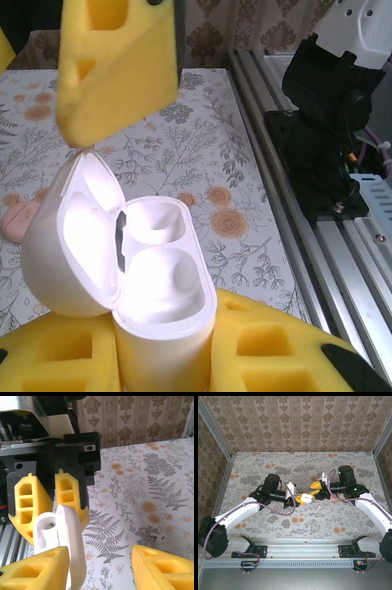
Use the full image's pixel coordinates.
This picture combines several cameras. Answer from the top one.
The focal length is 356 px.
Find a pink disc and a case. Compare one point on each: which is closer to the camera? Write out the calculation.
Pink disc: at (15, 221), depth: about 36.3 cm
Case: at (158, 277), depth: about 7.7 cm
Comparison: 7.7 < 36.3
Answer: case
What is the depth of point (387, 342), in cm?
30.0
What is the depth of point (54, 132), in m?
0.500
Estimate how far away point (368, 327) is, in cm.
30.9
